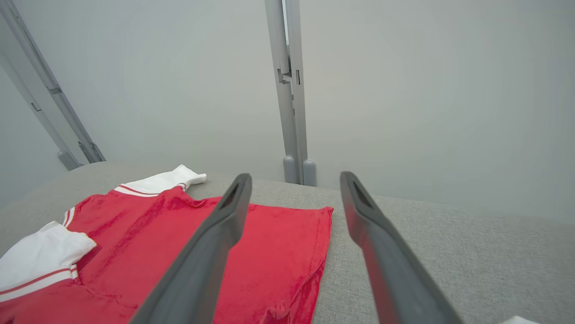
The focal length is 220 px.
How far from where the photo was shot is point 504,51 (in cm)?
40.1

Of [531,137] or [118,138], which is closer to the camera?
[531,137]

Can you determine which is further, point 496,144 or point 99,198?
point 496,144

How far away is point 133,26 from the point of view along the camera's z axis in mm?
646

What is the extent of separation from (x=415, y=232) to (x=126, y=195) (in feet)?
1.56

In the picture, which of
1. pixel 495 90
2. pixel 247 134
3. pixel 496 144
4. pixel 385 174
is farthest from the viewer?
pixel 247 134

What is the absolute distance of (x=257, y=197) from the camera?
0.38m

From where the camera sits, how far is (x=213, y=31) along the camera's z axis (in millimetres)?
581

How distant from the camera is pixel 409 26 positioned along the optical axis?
17.02 inches

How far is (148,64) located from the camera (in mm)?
703

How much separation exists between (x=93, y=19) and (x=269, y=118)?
2.153 ft

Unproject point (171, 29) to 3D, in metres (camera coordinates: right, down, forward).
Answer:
(-0.330, -0.371, 0.614)

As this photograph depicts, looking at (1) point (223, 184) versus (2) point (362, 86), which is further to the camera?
(2) point (362, 86)

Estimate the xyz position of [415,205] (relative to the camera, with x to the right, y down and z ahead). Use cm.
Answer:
(19.6, 6.9, 33.7)

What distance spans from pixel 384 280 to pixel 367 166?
60.5 cm

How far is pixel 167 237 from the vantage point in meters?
0.31

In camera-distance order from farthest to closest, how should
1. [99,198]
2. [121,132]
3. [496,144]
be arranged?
[121,132], [496,144], [99,198]

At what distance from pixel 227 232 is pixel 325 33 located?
52.5 centimetres

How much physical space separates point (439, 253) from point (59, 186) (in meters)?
0.74

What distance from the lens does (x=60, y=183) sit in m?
0.49

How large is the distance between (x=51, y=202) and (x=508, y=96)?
3.135 ft

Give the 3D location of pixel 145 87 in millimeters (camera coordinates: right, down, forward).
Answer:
(-500, -255, 761)

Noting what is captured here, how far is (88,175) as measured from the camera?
509 millimetres
